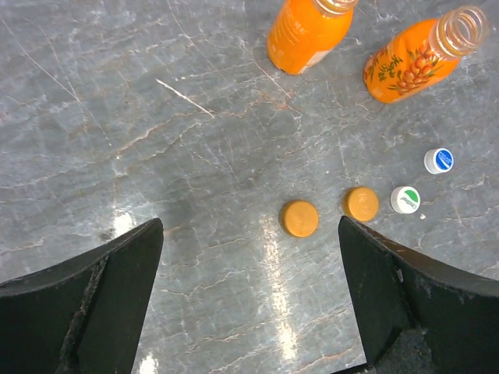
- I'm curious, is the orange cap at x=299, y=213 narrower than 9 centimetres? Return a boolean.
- true
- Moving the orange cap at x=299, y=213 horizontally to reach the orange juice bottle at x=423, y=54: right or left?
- right
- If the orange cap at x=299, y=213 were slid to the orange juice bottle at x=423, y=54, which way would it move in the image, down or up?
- up
